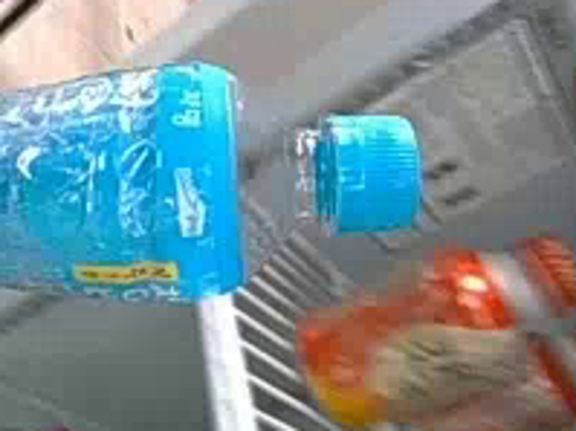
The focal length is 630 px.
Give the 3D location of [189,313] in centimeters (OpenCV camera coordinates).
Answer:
(-7.9, 7.7, 49.3)

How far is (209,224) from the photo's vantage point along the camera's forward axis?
0.104m

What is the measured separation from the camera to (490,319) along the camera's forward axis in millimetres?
293

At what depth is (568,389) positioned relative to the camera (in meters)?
0.388

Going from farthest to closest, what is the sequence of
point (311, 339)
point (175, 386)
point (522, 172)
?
point (175, 386)
point (522, 172)
point (311, 339)

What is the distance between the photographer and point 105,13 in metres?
1.922

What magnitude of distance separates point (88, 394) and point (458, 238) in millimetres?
341

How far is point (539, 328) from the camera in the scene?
11.73 inches

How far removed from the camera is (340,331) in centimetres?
31.3

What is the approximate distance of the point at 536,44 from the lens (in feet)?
1.228

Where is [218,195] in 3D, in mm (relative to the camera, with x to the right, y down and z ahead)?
(-12, -3, 105)

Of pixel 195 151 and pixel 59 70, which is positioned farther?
pixel 59 70

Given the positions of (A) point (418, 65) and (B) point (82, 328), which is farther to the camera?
(B) point (82, 328)

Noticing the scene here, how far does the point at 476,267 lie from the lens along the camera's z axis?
303mm

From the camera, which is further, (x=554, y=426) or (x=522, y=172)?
(x=522, y=172)

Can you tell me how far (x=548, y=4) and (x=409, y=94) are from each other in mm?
82

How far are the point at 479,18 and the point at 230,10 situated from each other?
13.4cm

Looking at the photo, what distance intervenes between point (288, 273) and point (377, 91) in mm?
121

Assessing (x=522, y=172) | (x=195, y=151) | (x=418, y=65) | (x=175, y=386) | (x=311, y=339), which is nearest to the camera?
(x=195, y=151)

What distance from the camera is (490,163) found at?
0.439 metres

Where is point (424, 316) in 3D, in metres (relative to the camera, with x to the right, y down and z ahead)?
(0.059, 0.045, 0.299)

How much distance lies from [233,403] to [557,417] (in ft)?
0.725

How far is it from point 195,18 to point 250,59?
0.037m
